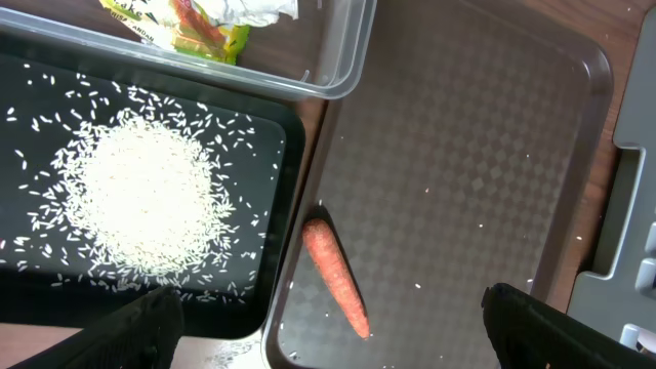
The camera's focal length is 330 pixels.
How much do the fingers need to go left or right to get in line with the carrot near x=320, y=240?
For the carrot near x=320, y=240: 0.3 inches left.

how should u move the fingers to reach the black tray near x=37, y=303 (side, height, depth)
8.6 inches left, 4.6 inches down and 4.4 inches forward in the gripper frame.

Do you need to move left to be aligned with the brown tray near x=458, y=138?
no

if the hand moves 16 inches straight ahead, does it still fall short of the brown tray near x=458, y=138
no

